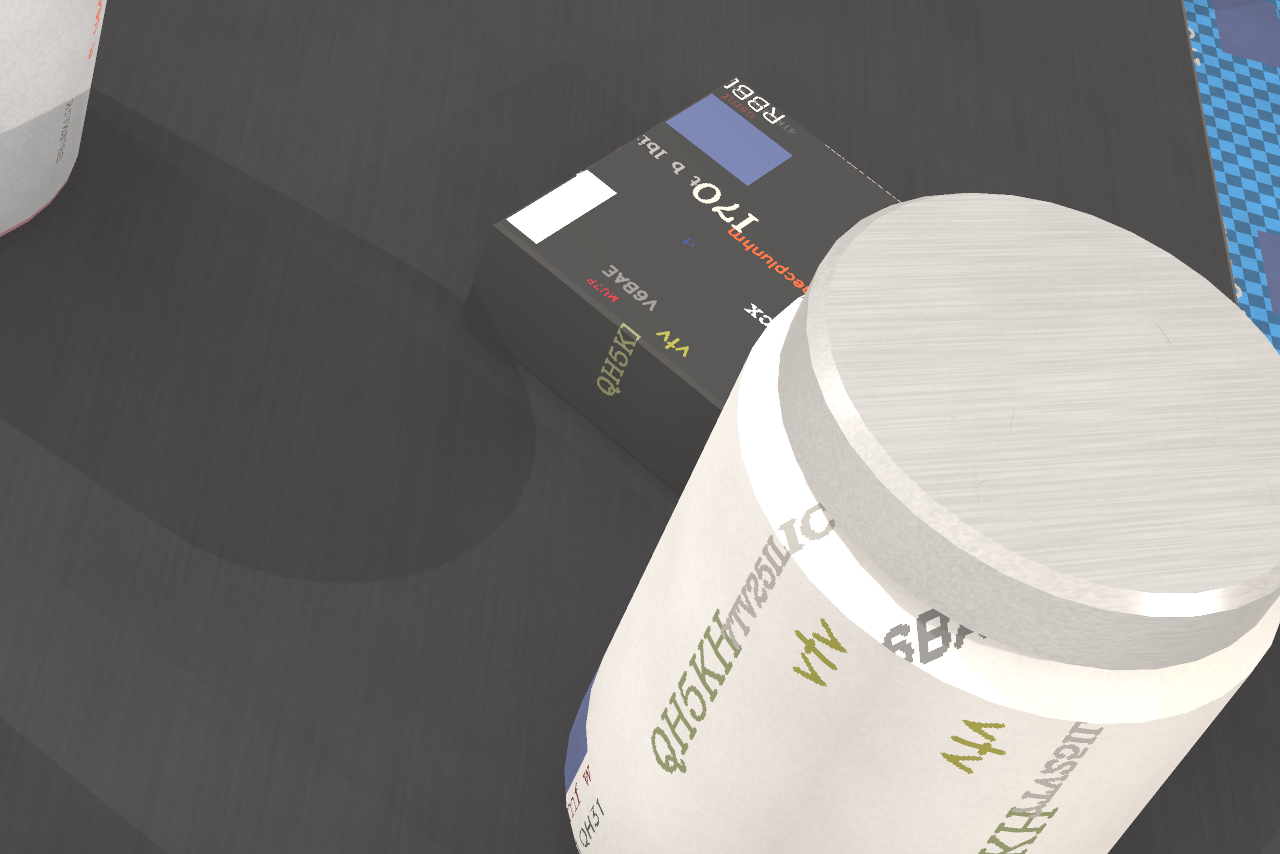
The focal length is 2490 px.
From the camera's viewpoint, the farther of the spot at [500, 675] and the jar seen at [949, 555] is the spot at [500, 675].
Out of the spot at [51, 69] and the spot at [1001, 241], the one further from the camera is the spot at [51, 69].
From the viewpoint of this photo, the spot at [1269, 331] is 211 centimetres away.
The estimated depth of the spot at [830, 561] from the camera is 31 centimetres.
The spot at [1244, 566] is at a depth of 31 centimetres.
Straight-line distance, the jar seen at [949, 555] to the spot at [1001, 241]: 6 centimetres.
